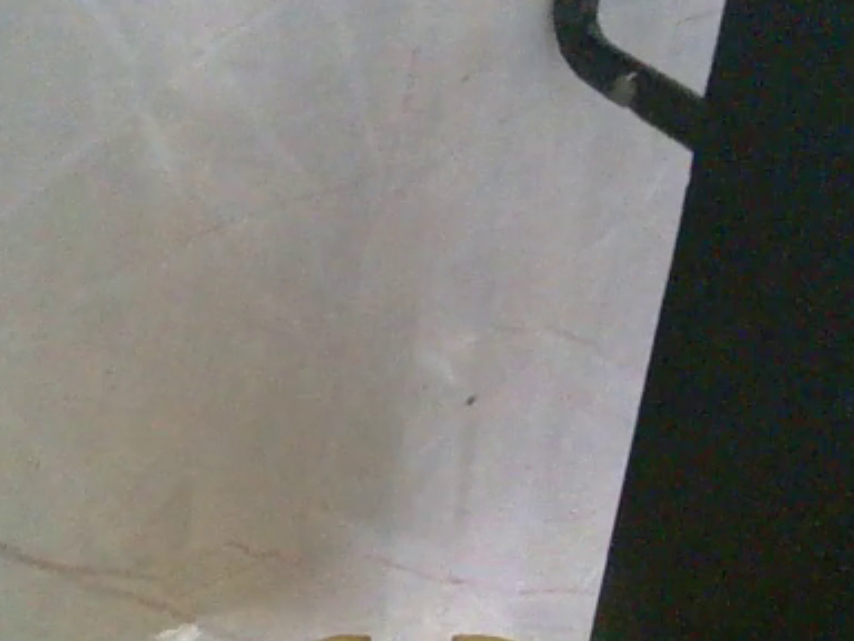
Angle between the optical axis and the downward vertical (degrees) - 39 deg
